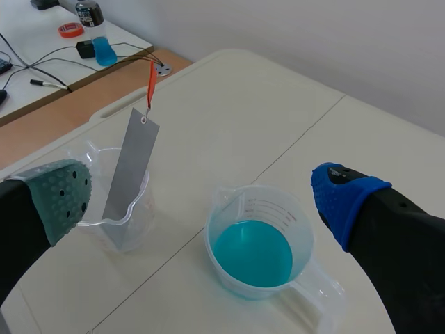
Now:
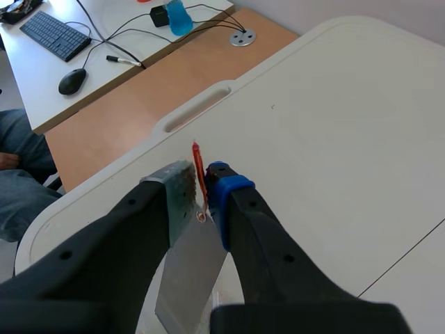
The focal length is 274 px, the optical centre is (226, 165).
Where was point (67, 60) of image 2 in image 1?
out of view
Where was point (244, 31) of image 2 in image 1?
[162, 65]
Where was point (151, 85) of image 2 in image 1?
[78, 105]
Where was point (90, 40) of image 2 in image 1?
[10, 65]
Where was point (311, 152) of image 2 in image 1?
[210, 124]
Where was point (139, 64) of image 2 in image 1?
[65, 87]
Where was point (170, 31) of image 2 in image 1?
[96, 62]
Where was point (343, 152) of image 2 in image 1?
[230, 123]
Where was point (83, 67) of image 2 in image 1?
[4, 89]
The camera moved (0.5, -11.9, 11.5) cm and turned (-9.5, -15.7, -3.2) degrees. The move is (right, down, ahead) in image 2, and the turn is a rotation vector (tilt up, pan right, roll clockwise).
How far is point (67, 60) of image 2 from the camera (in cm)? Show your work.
In image 1: out of view, so can't triangulate
Estimated depth: about 85.9 cm
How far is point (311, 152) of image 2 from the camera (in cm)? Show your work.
In image 1: (210, 124)
Lens distortion: small
With the camera's turn undone = (210, 124) rotated by (9.5, 15.7, 3.2) degrees = (291, 75)
Shift in y = 75 - 152 = -77 px
Pixels from centre = 75 - 165 = -90 px
Depth = (focal length * move down - pixels from centre * move ahead) / shift = (274 * (-11.9) - (-90) * 11.5) / (-77) = (-3260.6 - (-1035)) / (-77) = -2225.6 / (-77) = 28.9 cm
